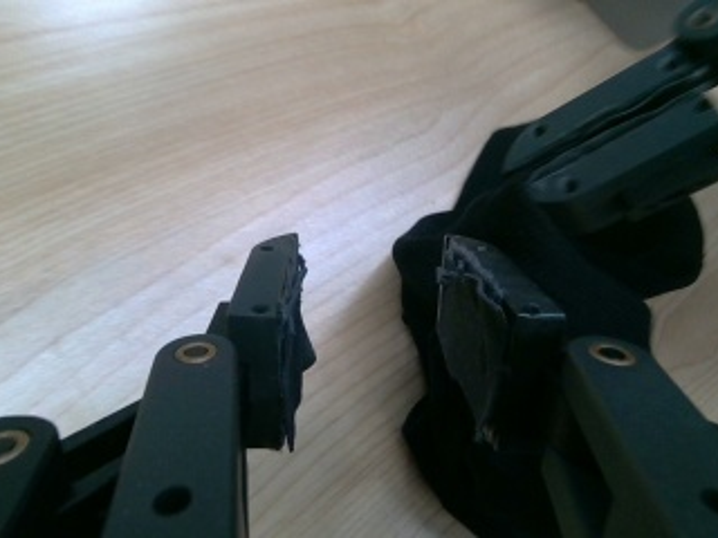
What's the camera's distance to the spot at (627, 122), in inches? 3.8
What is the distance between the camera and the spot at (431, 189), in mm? 190
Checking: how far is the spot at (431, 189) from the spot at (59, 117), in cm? 13.2
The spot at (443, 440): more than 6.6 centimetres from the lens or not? yes
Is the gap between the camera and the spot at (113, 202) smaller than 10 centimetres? no
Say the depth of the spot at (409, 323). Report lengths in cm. 16.4
